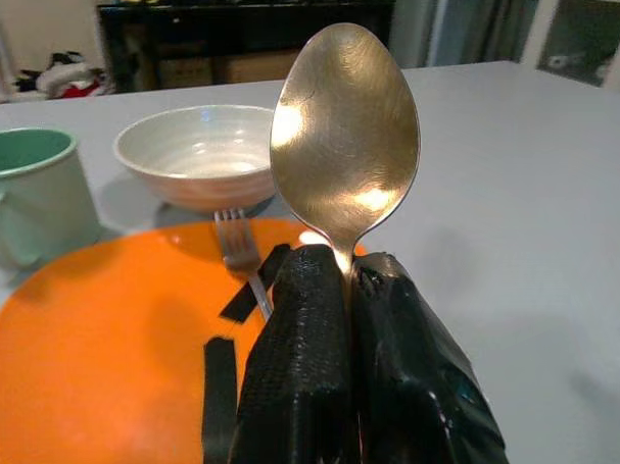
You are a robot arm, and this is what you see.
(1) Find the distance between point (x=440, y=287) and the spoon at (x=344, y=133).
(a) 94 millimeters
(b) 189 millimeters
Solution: b
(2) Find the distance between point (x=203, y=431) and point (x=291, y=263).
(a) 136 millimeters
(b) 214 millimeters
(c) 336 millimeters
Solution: a
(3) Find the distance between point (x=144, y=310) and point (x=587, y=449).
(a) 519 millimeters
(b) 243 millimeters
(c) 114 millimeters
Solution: b
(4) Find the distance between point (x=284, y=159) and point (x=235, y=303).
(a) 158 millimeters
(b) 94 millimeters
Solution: a
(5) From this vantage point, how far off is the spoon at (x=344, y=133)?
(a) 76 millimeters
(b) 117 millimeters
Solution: b
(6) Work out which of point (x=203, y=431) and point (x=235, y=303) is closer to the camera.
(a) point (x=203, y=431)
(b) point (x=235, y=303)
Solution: a
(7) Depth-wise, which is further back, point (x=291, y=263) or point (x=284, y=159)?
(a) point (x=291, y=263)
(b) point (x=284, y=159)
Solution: b
